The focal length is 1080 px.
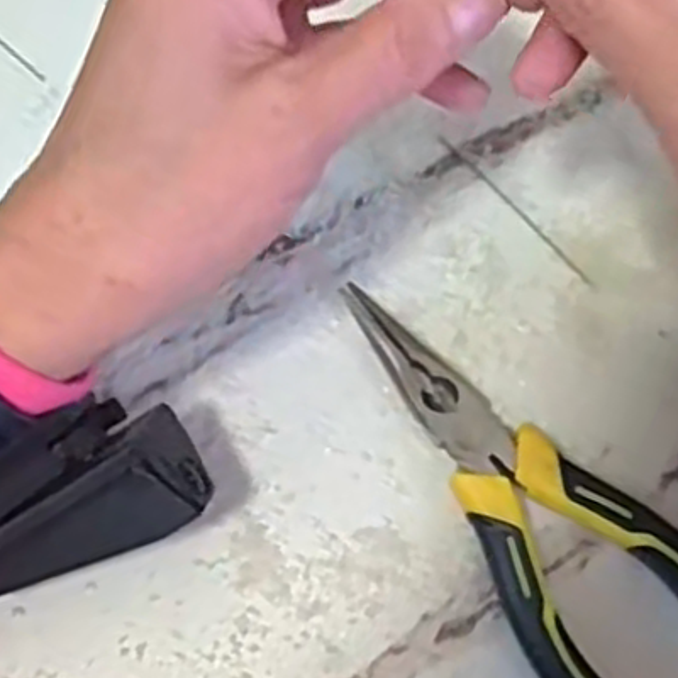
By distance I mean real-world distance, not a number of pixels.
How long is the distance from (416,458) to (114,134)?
135 mm

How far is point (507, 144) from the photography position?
35.5 cm

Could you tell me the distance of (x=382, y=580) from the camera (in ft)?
1.012

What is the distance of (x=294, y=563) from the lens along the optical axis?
1.019 feet

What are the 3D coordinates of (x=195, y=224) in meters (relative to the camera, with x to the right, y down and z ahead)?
(-0.030, -0.024, 0.238)

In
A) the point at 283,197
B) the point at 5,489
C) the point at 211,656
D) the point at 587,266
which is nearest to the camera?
the point at 283,197

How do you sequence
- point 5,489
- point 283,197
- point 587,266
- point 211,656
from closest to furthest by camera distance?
point 283,197
point 5,489
point 211,656
point 587,266

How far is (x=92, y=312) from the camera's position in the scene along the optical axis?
0.240 meters

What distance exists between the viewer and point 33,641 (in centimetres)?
30.7

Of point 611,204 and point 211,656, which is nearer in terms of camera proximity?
point 211,656

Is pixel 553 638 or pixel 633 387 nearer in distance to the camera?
pixel 553 638

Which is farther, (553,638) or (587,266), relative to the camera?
(587,266)

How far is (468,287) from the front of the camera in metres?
0.339

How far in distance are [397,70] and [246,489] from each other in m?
0.134

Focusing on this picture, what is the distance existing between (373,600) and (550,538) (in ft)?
0.179

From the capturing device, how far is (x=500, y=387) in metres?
0.327

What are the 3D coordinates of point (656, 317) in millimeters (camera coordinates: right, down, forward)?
(99, -7, 333)

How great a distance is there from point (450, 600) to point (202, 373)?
101 millimetres

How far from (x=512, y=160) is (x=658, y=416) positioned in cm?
9.6

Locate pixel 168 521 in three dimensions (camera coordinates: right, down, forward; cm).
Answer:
(-4.3, 4.7, 27.9)

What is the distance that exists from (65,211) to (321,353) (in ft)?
0.372

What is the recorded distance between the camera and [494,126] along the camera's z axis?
35.7 cm

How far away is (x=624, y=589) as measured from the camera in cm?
30.6
